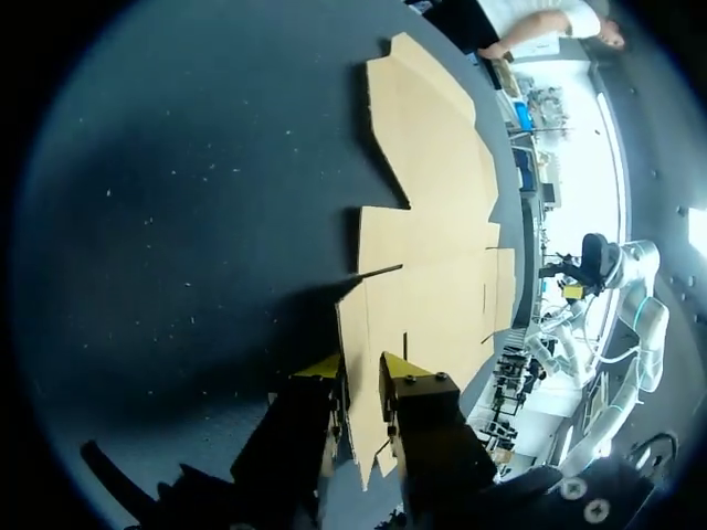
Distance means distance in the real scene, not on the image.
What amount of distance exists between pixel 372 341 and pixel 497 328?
1.093 ft

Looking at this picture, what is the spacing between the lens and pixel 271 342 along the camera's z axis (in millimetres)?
95

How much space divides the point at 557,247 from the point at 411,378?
4.649 meters

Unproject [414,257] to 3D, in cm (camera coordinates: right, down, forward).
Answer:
(3.7, -1.1, 16.4)

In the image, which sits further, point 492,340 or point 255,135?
point 492,340

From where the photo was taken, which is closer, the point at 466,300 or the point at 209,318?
the point at 209,318

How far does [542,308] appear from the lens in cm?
320.1

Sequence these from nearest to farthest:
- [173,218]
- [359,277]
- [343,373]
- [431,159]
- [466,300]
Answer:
[173,218] < [343,373] < [359,277] < [431,159] < [466,300]

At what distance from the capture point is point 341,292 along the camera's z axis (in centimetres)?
12.2

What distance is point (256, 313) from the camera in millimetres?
90

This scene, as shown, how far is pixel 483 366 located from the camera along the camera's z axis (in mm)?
340

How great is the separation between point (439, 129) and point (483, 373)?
0.389m

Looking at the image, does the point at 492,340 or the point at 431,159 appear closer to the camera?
the point at 431,159

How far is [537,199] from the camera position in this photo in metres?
1.306

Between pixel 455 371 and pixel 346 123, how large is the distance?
268mm

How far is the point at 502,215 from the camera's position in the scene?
36.7 cm

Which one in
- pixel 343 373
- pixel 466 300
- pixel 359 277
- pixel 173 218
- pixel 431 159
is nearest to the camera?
pixel 173 218

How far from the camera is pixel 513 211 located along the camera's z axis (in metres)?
0.460

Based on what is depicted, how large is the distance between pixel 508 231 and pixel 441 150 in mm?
321

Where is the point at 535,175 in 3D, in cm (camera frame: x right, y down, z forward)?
(284.8, -162.0, 282.6)

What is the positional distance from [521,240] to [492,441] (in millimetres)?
3466

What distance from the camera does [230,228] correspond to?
0.080 m

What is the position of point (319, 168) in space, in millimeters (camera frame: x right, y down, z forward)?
(-22, -52, 107)
